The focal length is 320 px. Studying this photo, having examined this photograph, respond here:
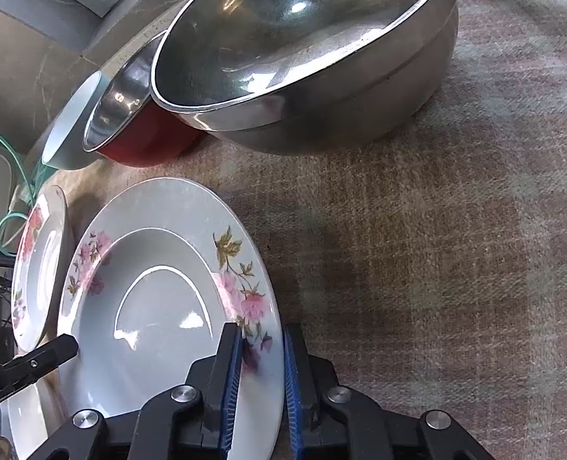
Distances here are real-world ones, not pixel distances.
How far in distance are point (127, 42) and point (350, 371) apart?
0.466m

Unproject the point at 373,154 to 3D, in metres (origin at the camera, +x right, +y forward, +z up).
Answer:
(0.042, 0.143, 0.035)

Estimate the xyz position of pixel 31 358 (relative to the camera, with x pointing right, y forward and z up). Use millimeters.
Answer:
(-168, 153, -84)

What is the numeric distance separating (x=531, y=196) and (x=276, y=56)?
144mm

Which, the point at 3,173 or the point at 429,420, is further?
the point at 3,173

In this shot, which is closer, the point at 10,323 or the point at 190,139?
the point at 190,139

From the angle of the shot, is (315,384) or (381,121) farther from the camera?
(381,121)

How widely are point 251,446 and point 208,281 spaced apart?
0.079m

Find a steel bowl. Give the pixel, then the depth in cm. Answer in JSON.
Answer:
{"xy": [312, 44], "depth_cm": 15.5}

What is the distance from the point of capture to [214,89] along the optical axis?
151 millimetres

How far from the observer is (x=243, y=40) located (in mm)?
158

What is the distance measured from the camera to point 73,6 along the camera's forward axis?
343 mm

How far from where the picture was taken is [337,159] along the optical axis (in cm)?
15.3

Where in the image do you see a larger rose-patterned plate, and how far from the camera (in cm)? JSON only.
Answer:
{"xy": [43, 273], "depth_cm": 30.1}

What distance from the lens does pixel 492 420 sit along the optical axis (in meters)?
0.087

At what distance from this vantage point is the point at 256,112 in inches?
3.66

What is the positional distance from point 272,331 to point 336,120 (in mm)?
77

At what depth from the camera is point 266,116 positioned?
9.5 centimetres

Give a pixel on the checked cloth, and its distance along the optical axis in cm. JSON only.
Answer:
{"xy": [494, 252], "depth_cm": 10.6}

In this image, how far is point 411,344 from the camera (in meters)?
0.114
